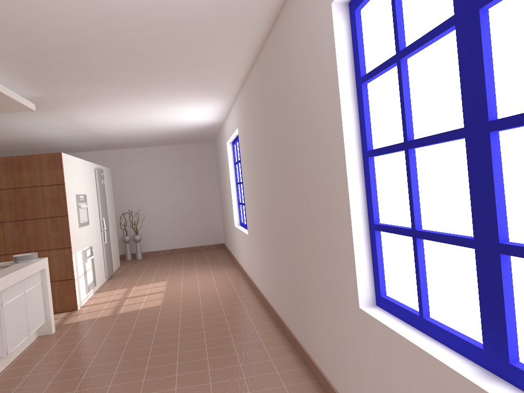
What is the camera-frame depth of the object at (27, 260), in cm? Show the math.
Opposite edges: (13, 259), (38, 258)
Actual size across the line of sight ≈ 25.4 cm
Size in pixels = √((38 − 13)² + (259 − 258)²) = 25 px
Focal length ≈ 450 px
Distance from the camera = focal length × actual size / size in pixels = 450 × 25.4 / 25 = 457.2 cm
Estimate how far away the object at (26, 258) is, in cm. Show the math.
Opposite edges: (12, 259), (37, 255)
Actual size across the line of sight ≈ 25.8 cm
Size in pixels = √((37 − 12)² + (259 − 255)²) = 25 px
Distance from the camera = focal length × actual size / size in pixels = 450 × 25.8 / 25 = 464.4 cm
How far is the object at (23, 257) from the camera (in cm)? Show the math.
Opposite edges: (13, 258), (37, 255)
Actual size across the line of sight ≈ 25.5 cm
Size in pixels = √((37 − 13)² + (258 − 255)²) = 24 px
Distance from the camera = focal length × actual size / size in pixels = 450 × 25.5 / 24 = 478.1 cm
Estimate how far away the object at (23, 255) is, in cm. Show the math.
Opposite edges: (12, 258), (37, 255)
Actual size across the line of sight ≈ 25.7 cm
Size in pixels = √((37 − 12)² + (258 − 255)²) = 25 px
Distance from the camera = focal length × actual size / size in pixels = 450 × 25.7 / 25 = 462.6 cm
